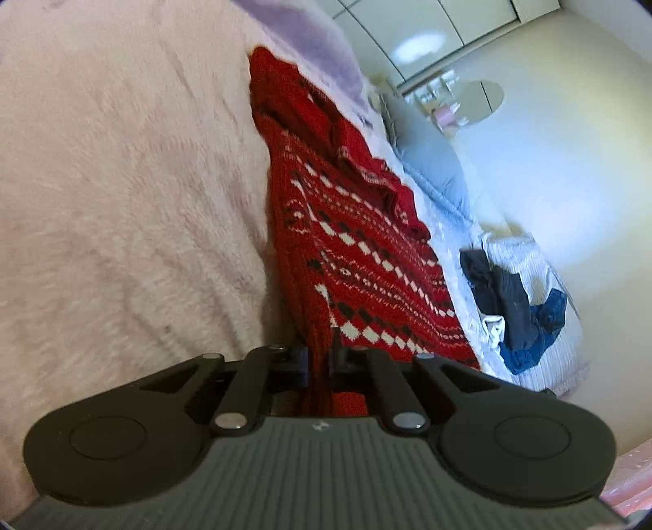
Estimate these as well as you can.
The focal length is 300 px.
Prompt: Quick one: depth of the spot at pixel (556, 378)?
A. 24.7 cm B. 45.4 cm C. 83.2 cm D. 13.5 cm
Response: C.

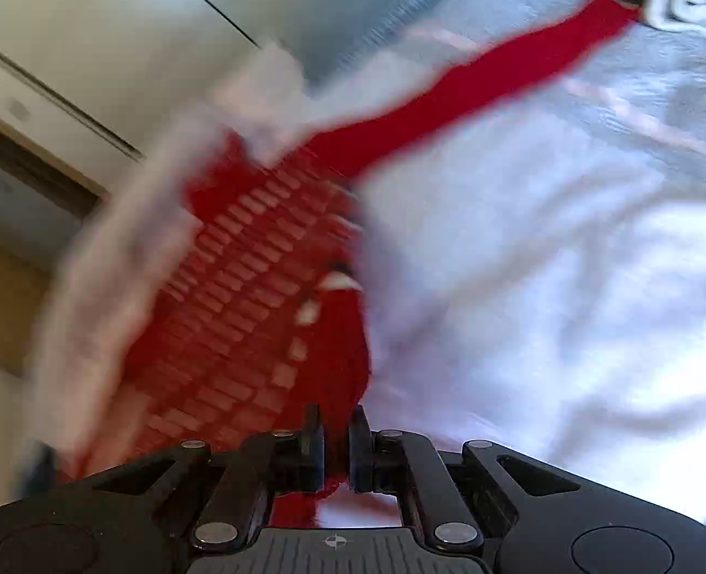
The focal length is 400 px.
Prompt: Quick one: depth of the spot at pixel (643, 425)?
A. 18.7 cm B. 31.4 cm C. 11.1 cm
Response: A.

